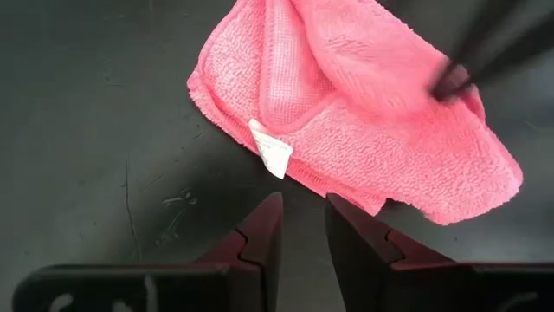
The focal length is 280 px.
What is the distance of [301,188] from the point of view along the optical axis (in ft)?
0.616

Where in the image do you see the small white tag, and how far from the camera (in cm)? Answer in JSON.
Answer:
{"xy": [272, 149], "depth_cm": 17.0}

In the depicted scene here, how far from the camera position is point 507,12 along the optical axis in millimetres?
111

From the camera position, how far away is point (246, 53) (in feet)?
0.564

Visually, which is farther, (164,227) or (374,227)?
(164,227)

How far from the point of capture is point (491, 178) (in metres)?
0.160

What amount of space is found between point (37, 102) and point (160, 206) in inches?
3.39

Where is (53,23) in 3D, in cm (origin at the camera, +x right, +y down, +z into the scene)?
(-12.6, -7.5, 15.4)

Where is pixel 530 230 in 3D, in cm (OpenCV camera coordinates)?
(21.6, 6.1, 23.9)

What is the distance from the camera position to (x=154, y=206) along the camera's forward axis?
16.4 cm

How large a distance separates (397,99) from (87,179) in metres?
0.185

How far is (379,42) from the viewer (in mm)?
172

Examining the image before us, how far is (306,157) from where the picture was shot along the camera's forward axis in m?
0.177

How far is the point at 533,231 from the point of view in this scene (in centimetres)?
24.0

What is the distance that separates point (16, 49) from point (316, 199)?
19.2cm

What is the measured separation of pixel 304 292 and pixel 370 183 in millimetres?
85

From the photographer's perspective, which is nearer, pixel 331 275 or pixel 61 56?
pixel 61 56
